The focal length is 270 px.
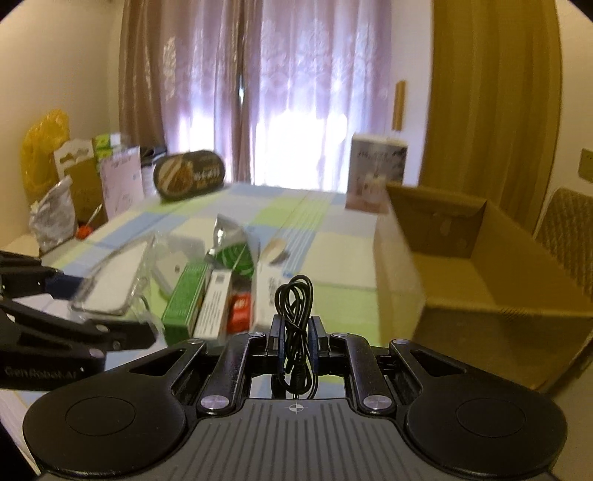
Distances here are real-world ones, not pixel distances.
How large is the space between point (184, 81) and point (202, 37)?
0.312m

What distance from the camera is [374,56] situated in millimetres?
1166

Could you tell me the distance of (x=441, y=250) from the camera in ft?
1.560

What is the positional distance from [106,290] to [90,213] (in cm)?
126.2

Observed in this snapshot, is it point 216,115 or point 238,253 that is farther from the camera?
point 216,115

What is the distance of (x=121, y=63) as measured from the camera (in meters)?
1.326

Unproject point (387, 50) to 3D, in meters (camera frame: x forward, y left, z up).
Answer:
(1.133, -0.500, 1.119)

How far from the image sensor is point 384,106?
1.298 m

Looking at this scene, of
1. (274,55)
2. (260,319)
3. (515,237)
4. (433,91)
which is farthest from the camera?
(274,55)

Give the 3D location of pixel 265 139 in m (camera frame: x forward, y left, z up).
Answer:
(1.507, 0.170, 0.683)

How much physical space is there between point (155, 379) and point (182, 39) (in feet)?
6.390

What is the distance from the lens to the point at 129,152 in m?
1.194

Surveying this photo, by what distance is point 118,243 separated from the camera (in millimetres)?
485

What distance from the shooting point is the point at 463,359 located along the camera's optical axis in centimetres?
18.2

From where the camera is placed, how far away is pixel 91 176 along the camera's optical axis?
100.3cm

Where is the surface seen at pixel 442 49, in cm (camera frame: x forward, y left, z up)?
(51.9, -40.4, 56.9)

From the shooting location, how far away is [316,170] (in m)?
1.568

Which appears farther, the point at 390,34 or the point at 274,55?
the point at 274,55

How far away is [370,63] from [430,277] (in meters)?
1.331

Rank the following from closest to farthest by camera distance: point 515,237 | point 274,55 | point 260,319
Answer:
point 260,319 < point 515,237 < point 274,55

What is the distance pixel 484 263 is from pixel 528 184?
0.539 m

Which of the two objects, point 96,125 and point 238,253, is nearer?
point 238,253

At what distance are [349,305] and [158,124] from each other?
5.950 ft
